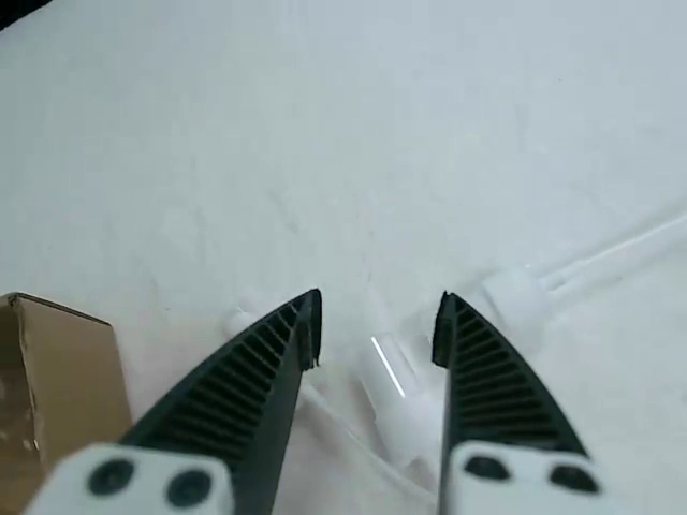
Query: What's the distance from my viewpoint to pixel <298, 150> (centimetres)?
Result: 24.2 centimetres
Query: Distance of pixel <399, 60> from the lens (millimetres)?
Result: 250 millimetres
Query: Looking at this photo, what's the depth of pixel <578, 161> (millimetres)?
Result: 208 millimetres
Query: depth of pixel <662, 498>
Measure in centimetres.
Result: 15.5 centimetres
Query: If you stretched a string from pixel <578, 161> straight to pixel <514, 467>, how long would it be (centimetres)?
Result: 16.8 centimetres
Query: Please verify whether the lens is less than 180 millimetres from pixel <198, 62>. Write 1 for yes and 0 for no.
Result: 0
